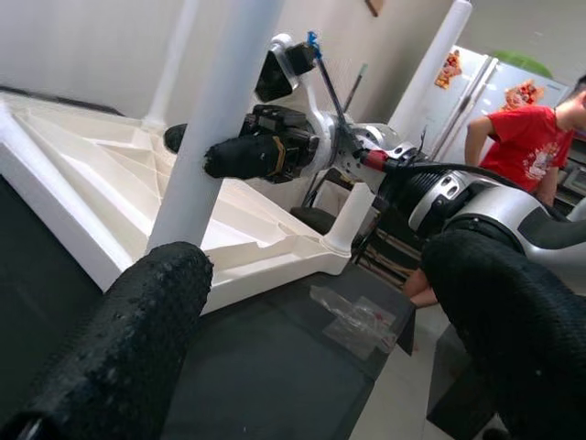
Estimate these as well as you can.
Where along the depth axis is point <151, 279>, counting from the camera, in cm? Point <151, 279> sits about 7.4 cm away.
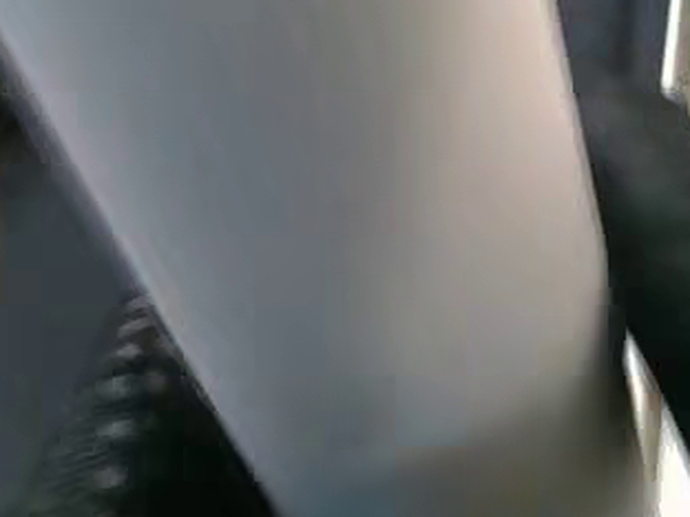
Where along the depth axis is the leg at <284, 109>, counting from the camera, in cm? The leg at <284, 109> sits about 6.0 cm away.
